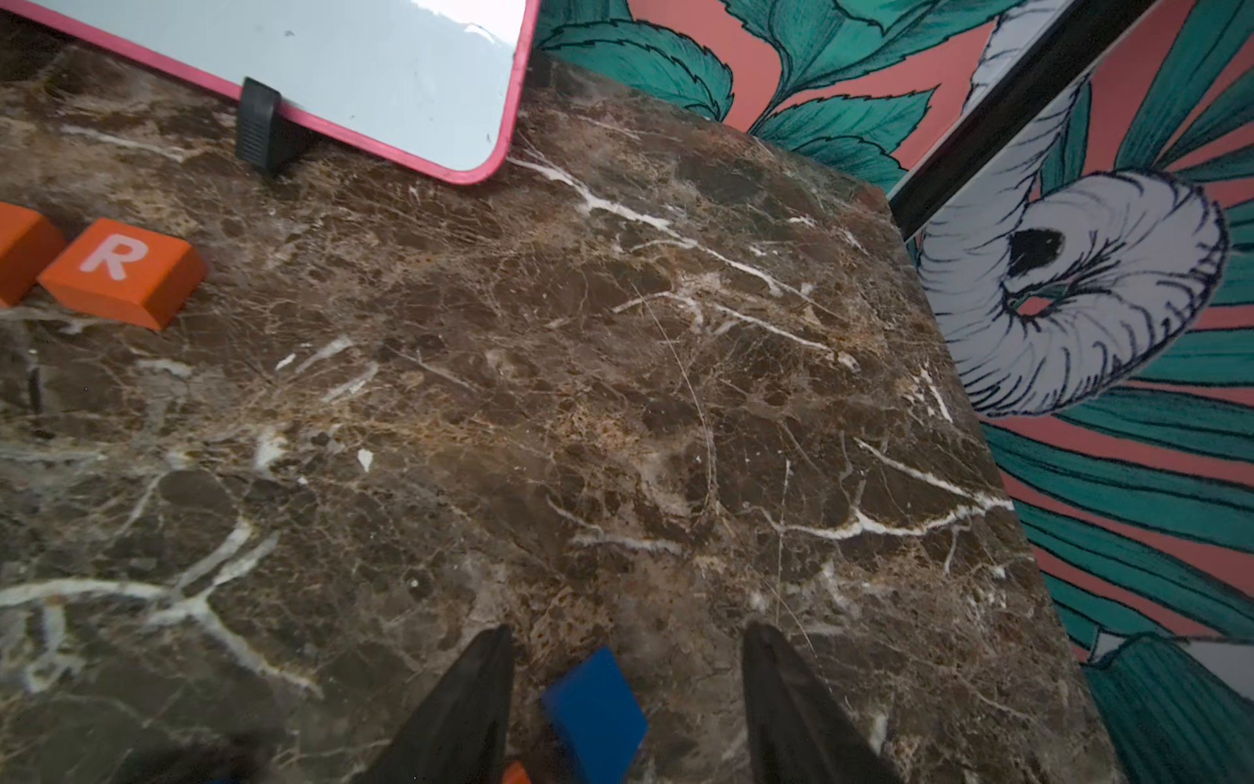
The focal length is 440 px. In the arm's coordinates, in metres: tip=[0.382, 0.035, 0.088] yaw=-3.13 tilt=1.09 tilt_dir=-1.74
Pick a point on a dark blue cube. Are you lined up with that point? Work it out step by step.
Dark blue cube: at (597, 700)
Going straight down, the gripper lands at: (555, 677)
Gap right in the picture ≈ 0.014 m
Gap up in the picture ≈ -0.006 m
Picture right, in the arm's axes = (cos(yaw), sin(yaw)) = (cos(-3.13), sin(-3.13)) = (-1.000, -0.012)
Picture up, in the arm's axes = (-sin(yaw), cos(yaw)) = (0.012, -1.000)
Move = gap right × picture right + gap up × picture up = 0.014 × (-1.000, -0.012) + (-0.006) × (0.012, -1.000) = (-0.014, 0.006) m
Goal = tip + move = (0.382, 0.035) + (-0.014, 0.006) = (0.368, 0.041) m
Length of the move = √((-0.014)² + 0.006²) = 0.015 m
Lined up (within 0.02 m)? 0.015 < 0.02, so yes
